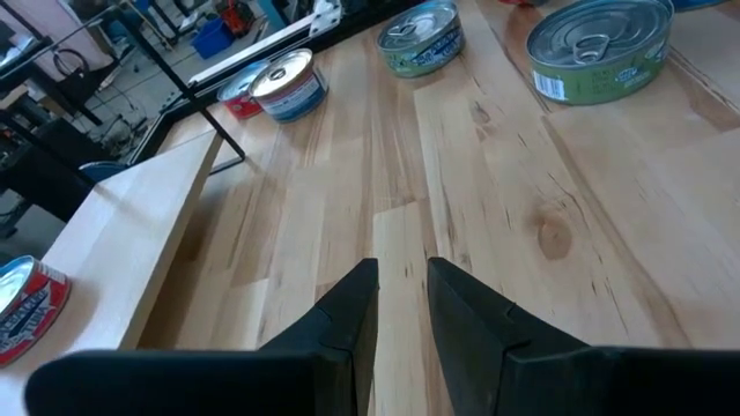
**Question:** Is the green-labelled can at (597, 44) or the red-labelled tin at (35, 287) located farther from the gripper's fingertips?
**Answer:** The red-labelled tin

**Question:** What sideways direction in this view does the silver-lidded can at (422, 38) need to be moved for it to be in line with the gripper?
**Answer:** Left

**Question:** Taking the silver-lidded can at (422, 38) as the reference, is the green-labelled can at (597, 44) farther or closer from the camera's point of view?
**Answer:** Closer

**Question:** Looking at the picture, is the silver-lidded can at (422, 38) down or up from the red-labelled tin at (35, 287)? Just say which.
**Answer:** Up

